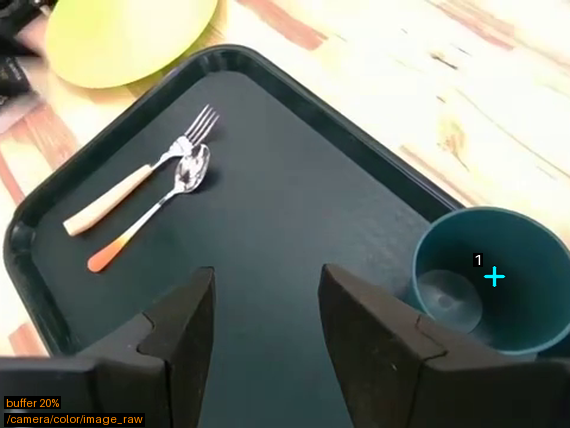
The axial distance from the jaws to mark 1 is 5.8 inches.
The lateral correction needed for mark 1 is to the right.
